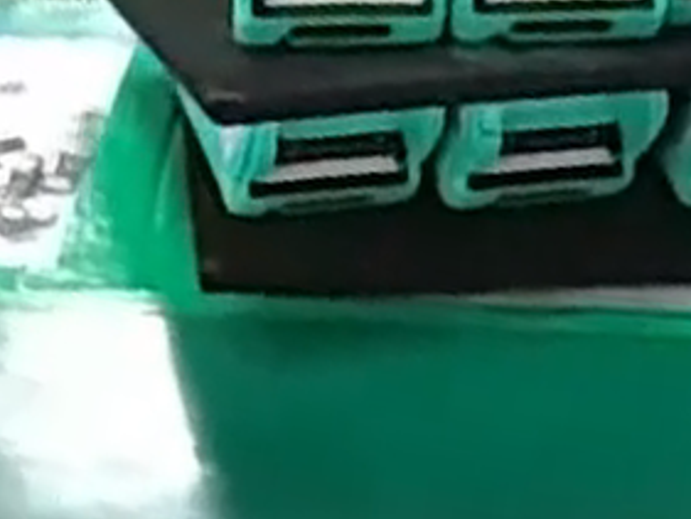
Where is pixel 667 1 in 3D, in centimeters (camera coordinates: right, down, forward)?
(11.3, -9.1, 69.5)

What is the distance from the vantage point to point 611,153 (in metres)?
0.761

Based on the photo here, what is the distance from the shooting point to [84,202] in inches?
30.40

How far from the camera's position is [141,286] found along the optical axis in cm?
73.7

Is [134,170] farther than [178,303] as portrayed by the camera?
Yes

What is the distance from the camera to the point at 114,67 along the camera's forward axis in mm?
886

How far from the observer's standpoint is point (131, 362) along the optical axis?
733 mm

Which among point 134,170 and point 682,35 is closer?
point 682,35

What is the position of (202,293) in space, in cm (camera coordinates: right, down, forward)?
(-5.3, 1.3, 70.8)

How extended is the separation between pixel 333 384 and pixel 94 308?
3.85 inches

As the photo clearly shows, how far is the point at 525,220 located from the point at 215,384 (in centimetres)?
14.8

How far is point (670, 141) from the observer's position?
76.6 centimetres

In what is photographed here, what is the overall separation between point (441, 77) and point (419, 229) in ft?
0.330

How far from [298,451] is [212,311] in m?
0.063

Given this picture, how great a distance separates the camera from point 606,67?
692mm

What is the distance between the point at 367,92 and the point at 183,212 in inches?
5.43

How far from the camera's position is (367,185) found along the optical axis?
2.453 feet

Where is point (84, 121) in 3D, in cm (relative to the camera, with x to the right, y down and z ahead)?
(-11.3, -5.9, 82.7)

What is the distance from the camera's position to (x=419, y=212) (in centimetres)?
75.6

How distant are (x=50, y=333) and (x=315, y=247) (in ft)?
0.355
